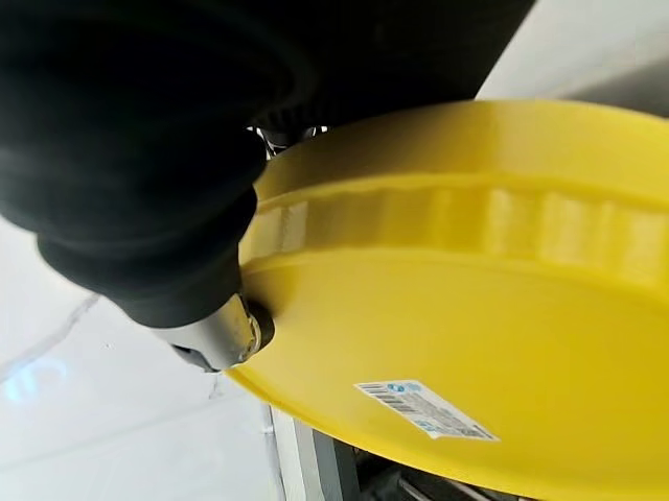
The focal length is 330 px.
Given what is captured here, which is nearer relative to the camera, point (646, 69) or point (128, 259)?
point (128, 259)

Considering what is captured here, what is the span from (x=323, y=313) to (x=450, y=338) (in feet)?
0.134

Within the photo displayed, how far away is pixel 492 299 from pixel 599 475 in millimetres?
152

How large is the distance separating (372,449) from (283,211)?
7.55 inches

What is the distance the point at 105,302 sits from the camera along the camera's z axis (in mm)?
321

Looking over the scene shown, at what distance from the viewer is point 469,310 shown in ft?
0.289

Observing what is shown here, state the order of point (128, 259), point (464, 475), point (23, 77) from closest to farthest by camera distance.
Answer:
point (23, 77)
point (128, 259)
point (464, 475)

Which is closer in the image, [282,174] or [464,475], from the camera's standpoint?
[282,174]

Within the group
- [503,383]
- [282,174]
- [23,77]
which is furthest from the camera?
[503,383]

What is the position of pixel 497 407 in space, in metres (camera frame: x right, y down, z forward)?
(0.071, 0.057, 0.134)

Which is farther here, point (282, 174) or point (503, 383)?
point (503, 383)

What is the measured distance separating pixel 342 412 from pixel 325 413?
0.045 feet

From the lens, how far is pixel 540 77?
113mm

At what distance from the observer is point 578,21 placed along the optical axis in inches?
3.70

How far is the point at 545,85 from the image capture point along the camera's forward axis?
0.113 meters

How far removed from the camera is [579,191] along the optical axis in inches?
2.12

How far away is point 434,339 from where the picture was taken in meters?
0.105

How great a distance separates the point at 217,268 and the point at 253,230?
1.31 inches

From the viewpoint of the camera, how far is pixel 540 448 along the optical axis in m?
0.156

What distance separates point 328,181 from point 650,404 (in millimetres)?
121

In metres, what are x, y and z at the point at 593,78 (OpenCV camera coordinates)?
(0.083, -0.057, 0.101)

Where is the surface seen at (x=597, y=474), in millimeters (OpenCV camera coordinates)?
(135, 101, 159)

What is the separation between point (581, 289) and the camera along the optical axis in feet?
0.232
